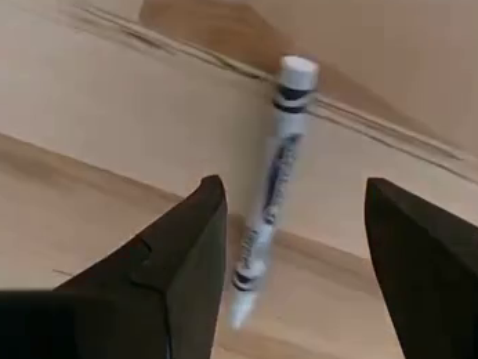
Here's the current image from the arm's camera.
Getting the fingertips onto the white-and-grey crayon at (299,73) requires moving 0 inches left, 1 inch up and 1 inch forward.
